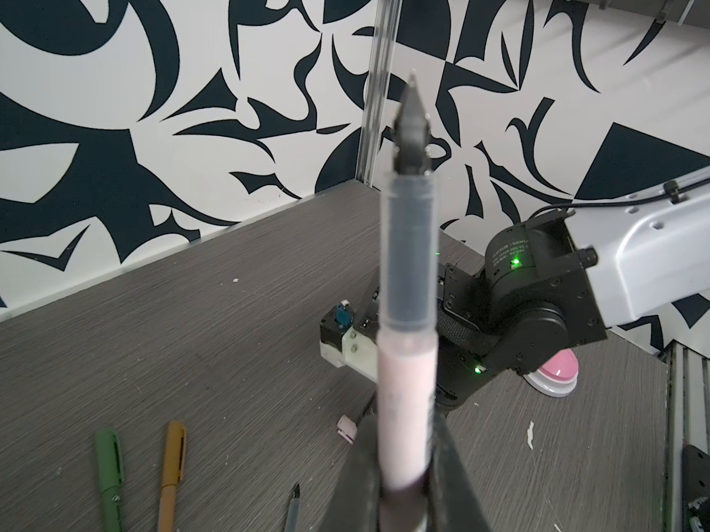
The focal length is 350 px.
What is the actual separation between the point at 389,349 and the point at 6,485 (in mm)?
451

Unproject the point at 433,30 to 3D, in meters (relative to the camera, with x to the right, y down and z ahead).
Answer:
(0.157, -0.438, 0.641)

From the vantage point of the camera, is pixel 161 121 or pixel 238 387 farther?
pixel 161 121

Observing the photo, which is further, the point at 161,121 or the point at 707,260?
the point at 161,121

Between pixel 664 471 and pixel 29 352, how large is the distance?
0.762m

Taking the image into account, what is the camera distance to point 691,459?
15.72 inches

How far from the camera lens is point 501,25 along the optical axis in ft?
1.811

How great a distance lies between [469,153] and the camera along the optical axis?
0.687m

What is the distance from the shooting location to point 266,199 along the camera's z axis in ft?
2.375

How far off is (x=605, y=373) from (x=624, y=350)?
0.077m

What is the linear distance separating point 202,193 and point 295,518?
47.7cm

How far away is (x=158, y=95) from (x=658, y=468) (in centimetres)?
79.4

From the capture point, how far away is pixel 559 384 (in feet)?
1.491

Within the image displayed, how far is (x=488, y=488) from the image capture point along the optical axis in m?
0.376

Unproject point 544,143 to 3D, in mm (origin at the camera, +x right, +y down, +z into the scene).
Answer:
(347, -210, 580)

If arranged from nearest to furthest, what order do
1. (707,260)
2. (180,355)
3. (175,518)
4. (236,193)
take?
(707,260), (175,518), (180,355), (236,193)

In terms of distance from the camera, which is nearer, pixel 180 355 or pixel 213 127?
pixel 180 355

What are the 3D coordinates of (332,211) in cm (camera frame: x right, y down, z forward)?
(-4.1, -11.2, 74.3)

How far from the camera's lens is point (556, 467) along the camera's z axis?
15.58 inches

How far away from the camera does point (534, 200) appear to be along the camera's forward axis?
63.2 centimetres

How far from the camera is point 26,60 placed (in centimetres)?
40.0

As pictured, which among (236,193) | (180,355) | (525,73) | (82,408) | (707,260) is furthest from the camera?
(236,193)

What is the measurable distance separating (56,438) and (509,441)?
0.474m
